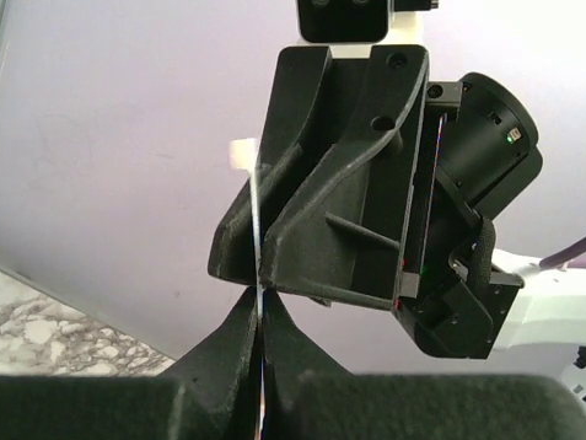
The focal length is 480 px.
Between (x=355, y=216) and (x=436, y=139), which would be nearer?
(x=355, y=216)

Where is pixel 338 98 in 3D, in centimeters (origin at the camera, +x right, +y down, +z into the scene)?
(1.8, -4.8, 19.3)

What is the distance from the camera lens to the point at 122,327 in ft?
2.622

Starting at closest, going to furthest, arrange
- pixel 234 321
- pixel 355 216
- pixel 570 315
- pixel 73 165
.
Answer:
pixel 234 321
pixel 355 216
pixel 570 315
pixel 73 165

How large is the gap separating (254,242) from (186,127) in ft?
2.008

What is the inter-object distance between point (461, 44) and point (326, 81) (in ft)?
1.696

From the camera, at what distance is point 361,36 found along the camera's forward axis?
22.2cm

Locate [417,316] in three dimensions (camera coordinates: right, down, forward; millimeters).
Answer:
(72, 56, 282)

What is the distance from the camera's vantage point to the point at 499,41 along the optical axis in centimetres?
63.3

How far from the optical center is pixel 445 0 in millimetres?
630

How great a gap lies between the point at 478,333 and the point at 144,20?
615 millimetres

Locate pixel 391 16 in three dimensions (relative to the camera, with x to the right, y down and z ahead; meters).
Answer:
(0.043, -0.090, 0.218)

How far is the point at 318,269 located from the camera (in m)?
0.152

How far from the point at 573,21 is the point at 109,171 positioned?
66.4 centimetres

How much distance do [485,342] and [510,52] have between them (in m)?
0.467

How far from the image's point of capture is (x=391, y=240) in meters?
0.180

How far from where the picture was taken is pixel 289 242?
0.134m

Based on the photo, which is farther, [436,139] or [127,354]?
[127,354]

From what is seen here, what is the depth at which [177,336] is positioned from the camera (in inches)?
31.08

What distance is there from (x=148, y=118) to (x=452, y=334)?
570 millimetres

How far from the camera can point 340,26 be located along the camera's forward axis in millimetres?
221

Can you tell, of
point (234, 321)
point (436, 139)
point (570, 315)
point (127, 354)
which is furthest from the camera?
point (127, 354)

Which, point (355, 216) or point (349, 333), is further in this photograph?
point (349, 333)
